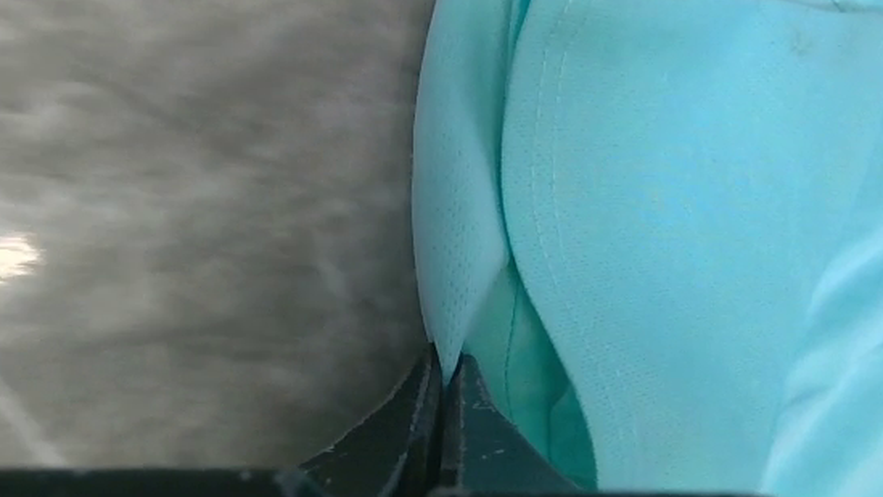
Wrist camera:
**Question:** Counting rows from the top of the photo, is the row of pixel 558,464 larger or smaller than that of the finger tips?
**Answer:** The row number is larger for pixel 558,464.

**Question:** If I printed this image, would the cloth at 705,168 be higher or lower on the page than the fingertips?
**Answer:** The cloth at 705,168 is higher in the image.

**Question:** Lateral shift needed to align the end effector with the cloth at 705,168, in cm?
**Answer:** Should be 7.1 centimetres right.

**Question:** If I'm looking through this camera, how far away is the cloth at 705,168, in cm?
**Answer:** It's 17.9 centimetres away.

